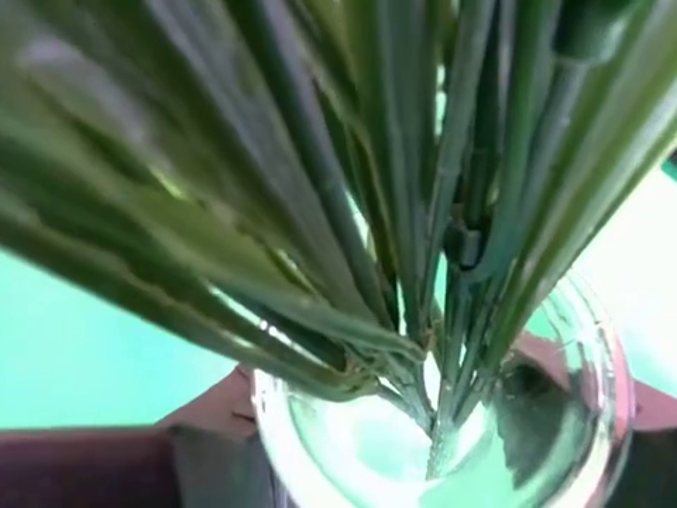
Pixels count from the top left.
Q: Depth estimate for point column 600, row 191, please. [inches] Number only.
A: 2.3
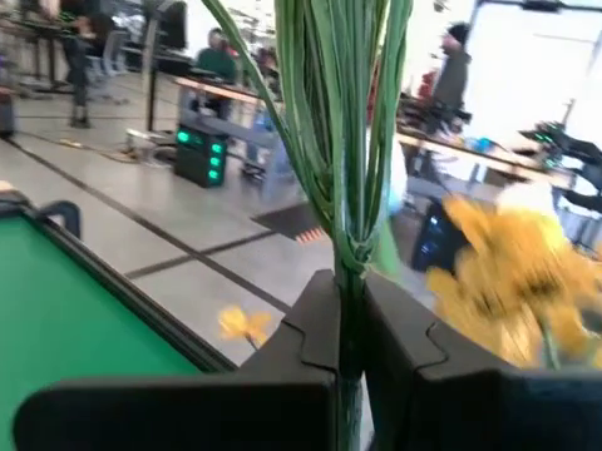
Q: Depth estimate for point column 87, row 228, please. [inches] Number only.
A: 101.0
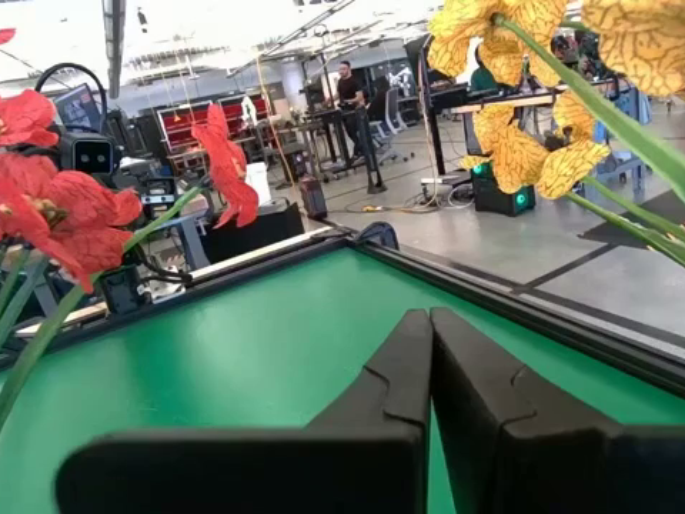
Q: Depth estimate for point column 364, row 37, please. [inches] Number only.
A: 192.9
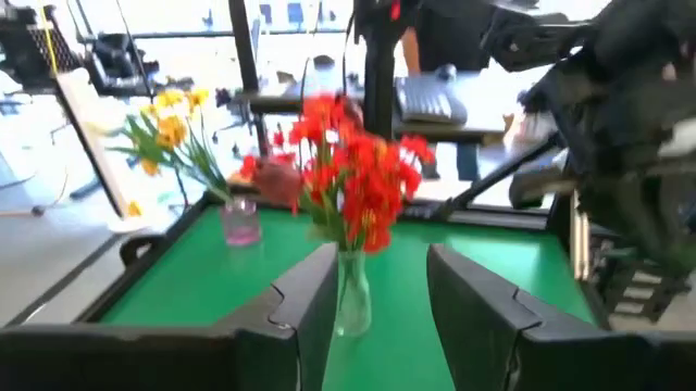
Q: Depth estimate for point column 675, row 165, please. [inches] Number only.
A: 10.3
